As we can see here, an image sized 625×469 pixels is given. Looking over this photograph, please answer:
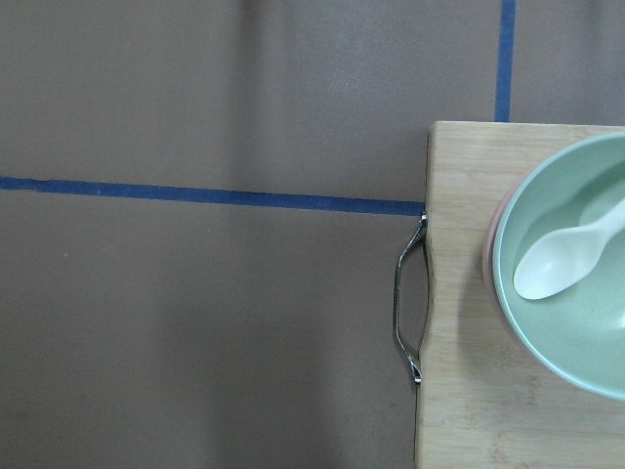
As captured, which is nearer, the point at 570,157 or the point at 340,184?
the point at 570,157

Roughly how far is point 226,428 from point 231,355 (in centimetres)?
5.2

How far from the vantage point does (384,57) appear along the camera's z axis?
0.33m

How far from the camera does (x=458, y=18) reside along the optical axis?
1.066ft

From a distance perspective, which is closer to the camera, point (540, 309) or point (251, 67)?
point (540, 309)

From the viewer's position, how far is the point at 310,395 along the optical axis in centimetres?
32.1

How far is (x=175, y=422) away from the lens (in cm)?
32.6

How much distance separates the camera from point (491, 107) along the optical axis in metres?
0.32

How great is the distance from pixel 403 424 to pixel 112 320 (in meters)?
0.22

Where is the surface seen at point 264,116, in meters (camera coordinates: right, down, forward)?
(-0.036, -0.085, 0.330)

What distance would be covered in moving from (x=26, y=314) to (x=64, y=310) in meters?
0.03

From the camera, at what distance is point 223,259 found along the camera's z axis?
0.33 meters

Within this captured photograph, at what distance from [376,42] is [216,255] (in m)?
0.19

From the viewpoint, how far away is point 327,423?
320mm

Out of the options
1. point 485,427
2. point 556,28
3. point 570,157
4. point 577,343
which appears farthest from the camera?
point 556,28

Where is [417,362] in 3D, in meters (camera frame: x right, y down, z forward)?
(0.071, 0.089, 0.311)

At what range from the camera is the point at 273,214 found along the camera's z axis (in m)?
0.33

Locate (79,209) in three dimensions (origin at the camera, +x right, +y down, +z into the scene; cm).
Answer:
(-17.4, -1.7, 33.6)

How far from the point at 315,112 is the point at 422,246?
12.3 centimetres

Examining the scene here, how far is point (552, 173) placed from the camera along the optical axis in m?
0.25

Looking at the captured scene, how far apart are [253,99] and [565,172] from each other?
0.694 feet

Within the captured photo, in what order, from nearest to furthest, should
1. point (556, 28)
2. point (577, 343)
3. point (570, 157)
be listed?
point (570, 157) < point (577, 343) < point (556, 28)
